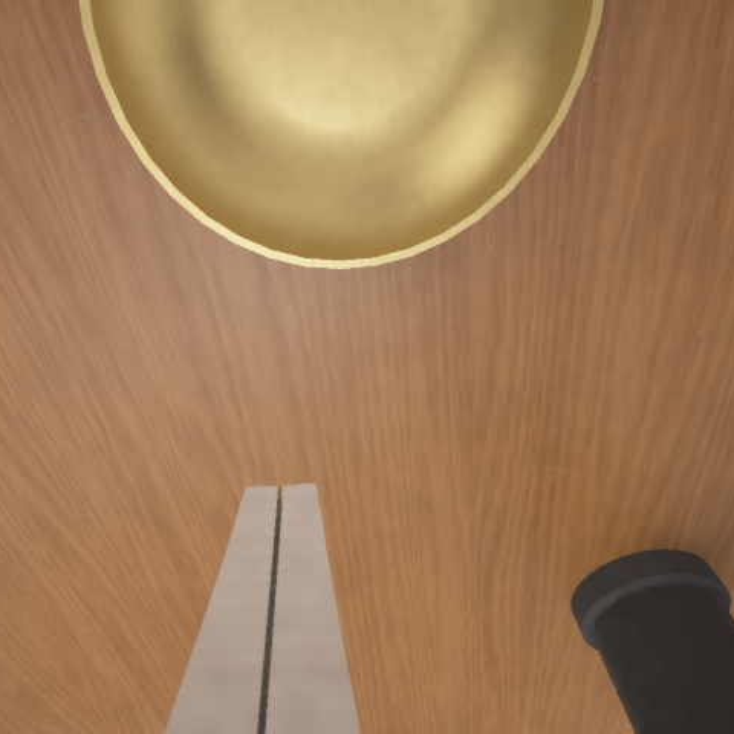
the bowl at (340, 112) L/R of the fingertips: Right
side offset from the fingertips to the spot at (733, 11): Right: 14.6 cm
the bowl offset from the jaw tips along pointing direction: 13.9 cm
